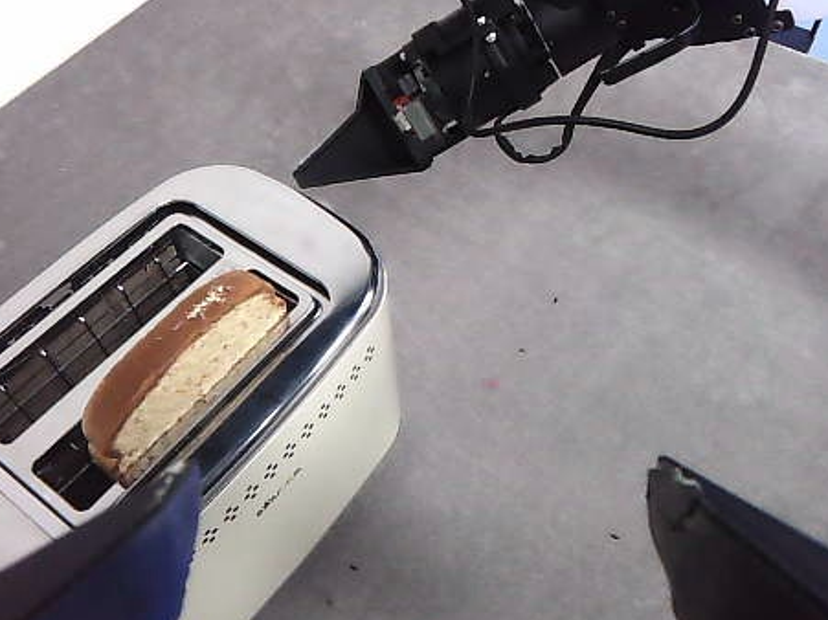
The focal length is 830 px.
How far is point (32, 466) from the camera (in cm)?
37.4
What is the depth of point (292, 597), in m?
0.514
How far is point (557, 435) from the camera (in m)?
0.571
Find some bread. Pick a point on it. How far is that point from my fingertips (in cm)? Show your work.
Where the fingertips would meet: pixel (424, 488), depth ≈ 13.3 cm
Bread: pixel (144, 406), depth ≈ 33.8 cm
Forward = object depth − fingertip depth = 33.8 − 13.3 = 20.5 cm
Right of the fingertips ≈ -11.4 cm
Down from the fingertips ≈ 0.8 cm
Total distance = √(forward² + right² + down²) = √(20.5² + (-11.4)² + 0.8²) = 23.5 cm
